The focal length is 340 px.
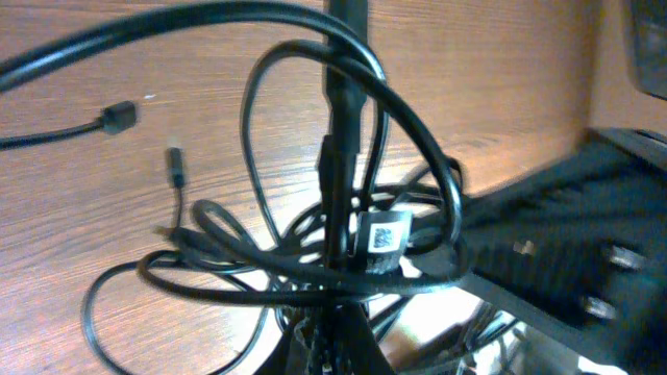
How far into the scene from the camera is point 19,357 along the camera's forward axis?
0.255 m

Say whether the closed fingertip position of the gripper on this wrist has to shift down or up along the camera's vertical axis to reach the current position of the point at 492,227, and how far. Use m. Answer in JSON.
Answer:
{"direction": "up", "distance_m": 0.020}

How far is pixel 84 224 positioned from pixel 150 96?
0.372ft

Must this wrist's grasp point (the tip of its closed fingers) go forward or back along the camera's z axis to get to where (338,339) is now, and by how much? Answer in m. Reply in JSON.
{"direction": "back", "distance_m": 0.028}

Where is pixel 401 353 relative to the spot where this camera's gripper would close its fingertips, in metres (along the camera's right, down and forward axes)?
(0.103, 0.219, 0.418)

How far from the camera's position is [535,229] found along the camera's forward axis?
0.108m

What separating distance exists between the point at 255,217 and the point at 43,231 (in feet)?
0.544

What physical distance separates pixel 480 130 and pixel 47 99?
0.521 m

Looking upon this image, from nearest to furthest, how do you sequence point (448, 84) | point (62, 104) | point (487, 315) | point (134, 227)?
point (62, 104)
point (134, 227)
point (448, 84)
point (487, 315)

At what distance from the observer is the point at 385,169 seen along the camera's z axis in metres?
0.427

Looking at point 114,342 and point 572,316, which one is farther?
point 114,342

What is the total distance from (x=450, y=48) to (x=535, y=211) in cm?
41.2

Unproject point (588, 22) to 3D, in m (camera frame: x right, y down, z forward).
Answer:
(0.503, -0.329, 0.663)

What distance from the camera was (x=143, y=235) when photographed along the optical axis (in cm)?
28.7

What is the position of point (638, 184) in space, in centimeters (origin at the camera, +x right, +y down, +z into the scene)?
(8.7, -0.1, 9.6)

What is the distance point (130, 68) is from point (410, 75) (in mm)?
306

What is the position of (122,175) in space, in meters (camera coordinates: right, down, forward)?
(-0.171, -0.010, 0.271)

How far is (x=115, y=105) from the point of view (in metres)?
0.260

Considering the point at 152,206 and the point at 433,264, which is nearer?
the point at 433,264

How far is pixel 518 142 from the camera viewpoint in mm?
594

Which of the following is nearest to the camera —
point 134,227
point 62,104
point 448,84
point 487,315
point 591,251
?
point 591,251

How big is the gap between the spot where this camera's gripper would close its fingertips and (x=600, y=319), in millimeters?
90

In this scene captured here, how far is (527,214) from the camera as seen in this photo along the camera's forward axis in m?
0.109

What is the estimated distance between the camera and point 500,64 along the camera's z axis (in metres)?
0.526

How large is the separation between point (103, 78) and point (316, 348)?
0.279 m

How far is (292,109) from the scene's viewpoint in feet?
1.130

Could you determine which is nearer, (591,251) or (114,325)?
(591,251)
